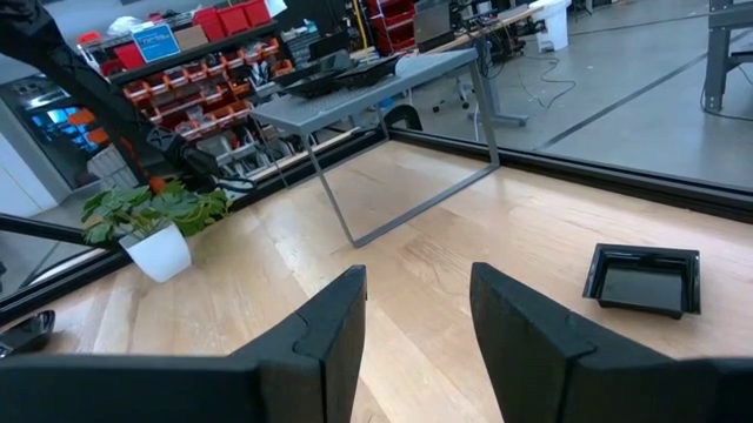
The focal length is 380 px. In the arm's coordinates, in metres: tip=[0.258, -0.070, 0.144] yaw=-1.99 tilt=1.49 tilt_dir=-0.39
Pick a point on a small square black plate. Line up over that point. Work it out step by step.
Small square black plate: pixel (644, 277)
Where the gripper would land: below the picture
Gap right in the picture: about 0.136 m
Gap up in the picture: about 0.130 m
Picture right, in the arm's axes = (cos(yaw), sin(yaw)) = (cos(-1.99), sin(-1.99)) = (-0.407, -0.913)
Picture up, in the arm's axes = (-sin(yaw), cos(yaw)) = (0.913, -0.407)
Move = gap right * picture right + gap up * picture up = 0.136 * (-0.407, -0.913) + 0.130 * (0.913, -0.407) = (0.063, -0.177) m
Goal = tip + move = (0.258, -0.070) + (0.063, -0.177) = (0.321, -0.247) m
Length of the move = sqrt(0.063^2 + (-0.177)^2) = 0.188 m
Lined up before the move (within 0.02 m)? 0.188 >= 0.02, so no
